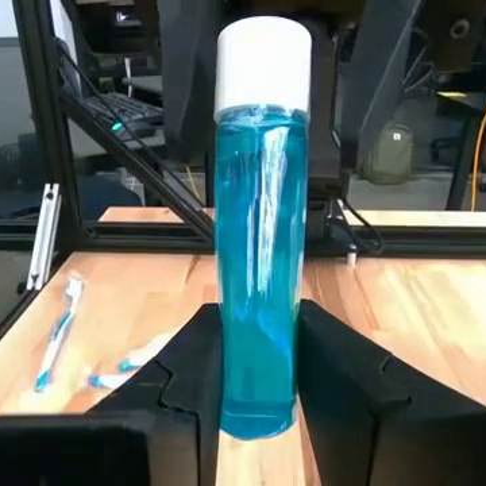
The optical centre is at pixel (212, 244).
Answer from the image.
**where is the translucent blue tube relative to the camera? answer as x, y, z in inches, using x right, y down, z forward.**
(0.3, -0.8, 3.6)

